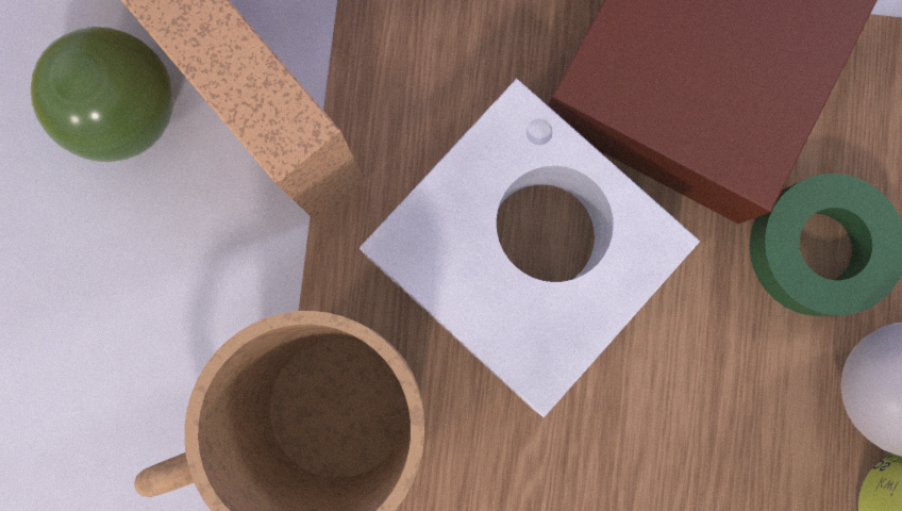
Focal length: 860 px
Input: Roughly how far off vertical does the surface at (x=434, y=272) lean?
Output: ~90°.
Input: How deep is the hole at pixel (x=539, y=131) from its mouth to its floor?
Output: ~3 mm.
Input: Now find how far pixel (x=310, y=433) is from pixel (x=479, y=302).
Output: ~98 mm.
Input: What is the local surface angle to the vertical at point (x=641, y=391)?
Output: ~90°.
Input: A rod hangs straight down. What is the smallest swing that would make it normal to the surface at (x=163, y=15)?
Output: ~0°.
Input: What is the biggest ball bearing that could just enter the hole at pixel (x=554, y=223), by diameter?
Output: ~48 mm.
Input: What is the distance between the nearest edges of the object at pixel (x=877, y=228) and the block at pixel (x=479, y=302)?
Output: ~36 mm.
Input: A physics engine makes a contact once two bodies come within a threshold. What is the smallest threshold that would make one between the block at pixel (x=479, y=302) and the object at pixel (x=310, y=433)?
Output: ~20 mm.
